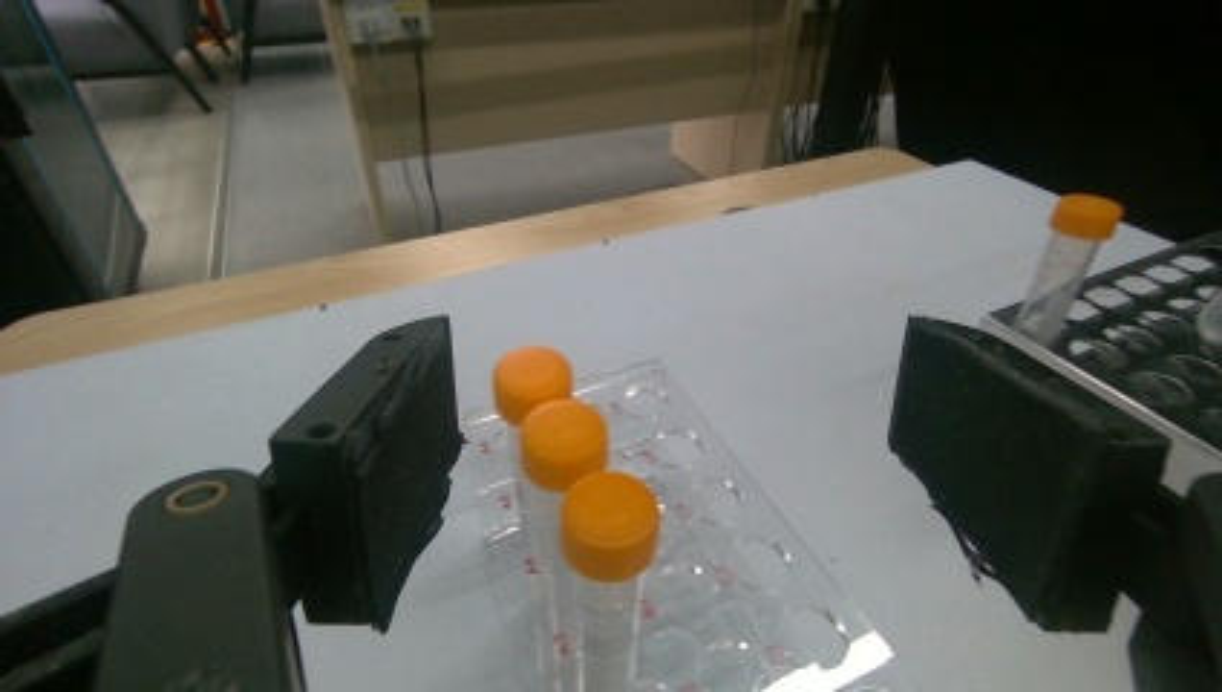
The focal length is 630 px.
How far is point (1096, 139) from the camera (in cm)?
103.4
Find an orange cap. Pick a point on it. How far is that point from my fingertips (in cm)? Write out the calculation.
Where the fingertips would meet: at (666, 357), depth ≈ 11.2 cm
Orange cap: at (609, 511), depth ≈ 12.8 cm
Forward = object depth - fingertip depth = 12.8 - 11.2 = 1.6 cm
Right of the fingertips ≈ -1.0 cm
Down from the fingertips ≈ 3.2 cm
Distance = √(forward² + right² + down²) = √(1.6² + (-1.0)² + 3.2²) = 3.7 cm
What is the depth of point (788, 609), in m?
0.17
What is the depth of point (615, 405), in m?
0.23
